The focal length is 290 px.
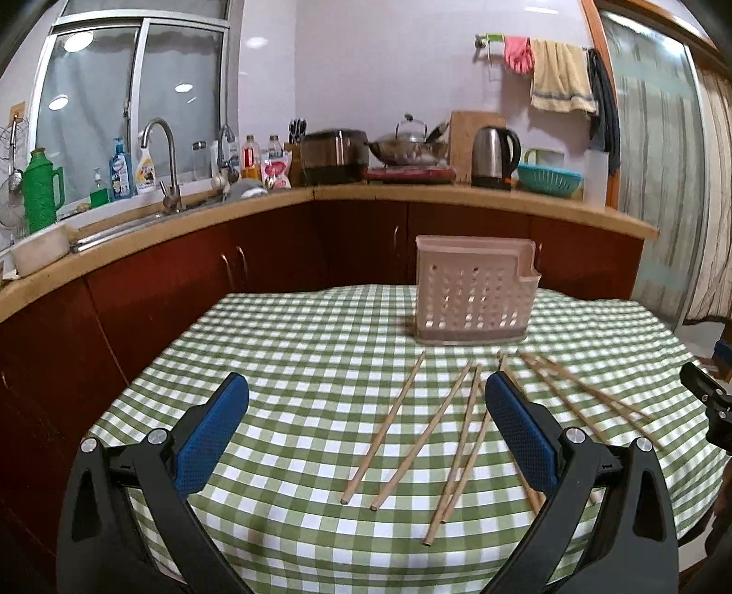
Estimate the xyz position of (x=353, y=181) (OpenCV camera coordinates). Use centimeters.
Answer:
(-5.0, -46.5, 108.6)

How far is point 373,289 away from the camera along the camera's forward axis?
2.018 ft

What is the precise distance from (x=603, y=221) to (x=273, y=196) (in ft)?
3.117

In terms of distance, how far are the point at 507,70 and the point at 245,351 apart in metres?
1.465

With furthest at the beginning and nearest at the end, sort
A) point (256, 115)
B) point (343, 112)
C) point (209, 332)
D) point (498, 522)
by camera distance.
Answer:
point (343, 112)
point (256, 115)
point (209, 332)
point (498, 522)

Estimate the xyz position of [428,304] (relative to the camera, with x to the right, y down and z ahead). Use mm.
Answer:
(87, 10, 392)

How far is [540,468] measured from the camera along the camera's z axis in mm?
63

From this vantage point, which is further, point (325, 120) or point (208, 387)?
point (325, 120)

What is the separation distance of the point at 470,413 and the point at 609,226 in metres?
0.667

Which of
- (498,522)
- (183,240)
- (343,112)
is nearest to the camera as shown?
(498,522)

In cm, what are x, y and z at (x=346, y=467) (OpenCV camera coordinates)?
(-1.8, 15.9, 23.5)

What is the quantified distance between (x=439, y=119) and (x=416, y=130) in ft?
1.399

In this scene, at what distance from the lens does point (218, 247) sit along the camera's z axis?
26.60 inches

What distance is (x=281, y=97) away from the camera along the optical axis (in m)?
1.349

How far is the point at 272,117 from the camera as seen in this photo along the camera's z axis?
1.344m

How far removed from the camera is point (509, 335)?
40.2 centimetres

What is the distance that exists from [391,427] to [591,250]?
72.7 centimetres

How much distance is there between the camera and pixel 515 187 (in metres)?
1.035

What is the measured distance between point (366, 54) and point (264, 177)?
0.905 metres

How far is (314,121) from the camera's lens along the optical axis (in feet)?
4.756

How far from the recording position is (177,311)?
591 mm

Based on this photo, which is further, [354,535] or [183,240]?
[183,240]

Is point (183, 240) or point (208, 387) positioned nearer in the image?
point (208, 387)
